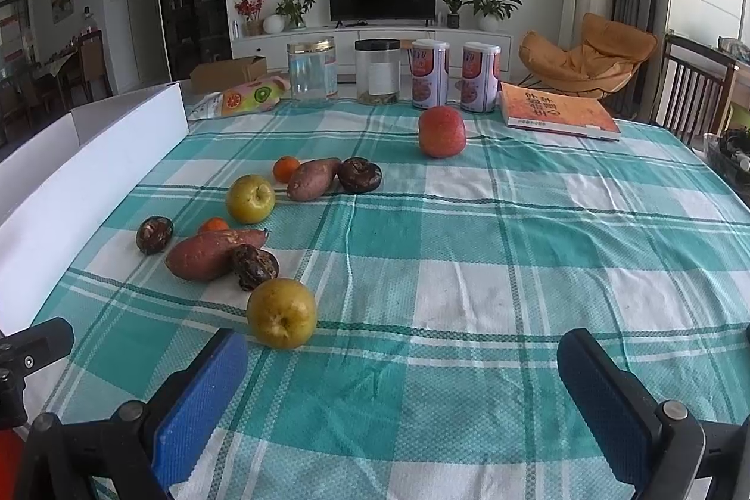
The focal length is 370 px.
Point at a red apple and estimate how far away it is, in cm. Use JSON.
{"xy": [439, 126], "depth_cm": 43.2}
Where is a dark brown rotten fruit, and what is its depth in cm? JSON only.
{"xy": [360, 177], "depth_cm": 38.7}
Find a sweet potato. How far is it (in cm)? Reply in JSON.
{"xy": [201, 257], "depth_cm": 26.8}
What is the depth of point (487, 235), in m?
0.34
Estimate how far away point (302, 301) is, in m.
0.23
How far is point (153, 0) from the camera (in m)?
2.95
